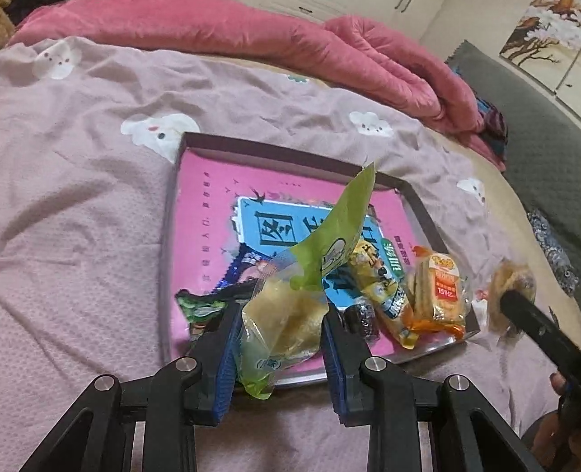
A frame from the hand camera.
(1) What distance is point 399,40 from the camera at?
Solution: 29.9 inches
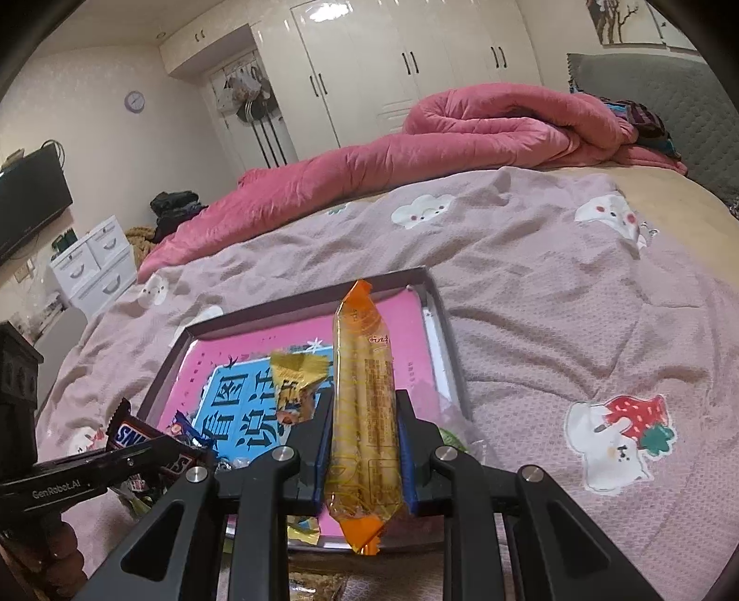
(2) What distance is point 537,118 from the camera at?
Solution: 24.1 inches
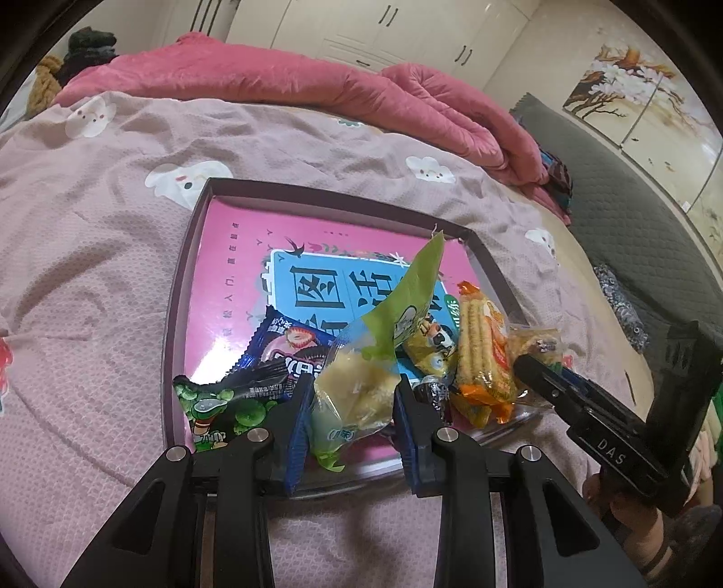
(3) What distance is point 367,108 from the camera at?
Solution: 21.3 inches
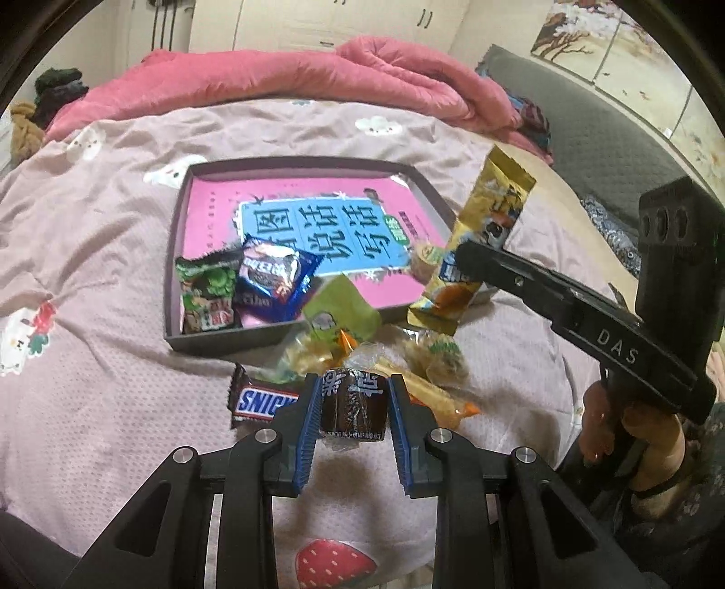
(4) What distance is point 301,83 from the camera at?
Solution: 21.0 inches
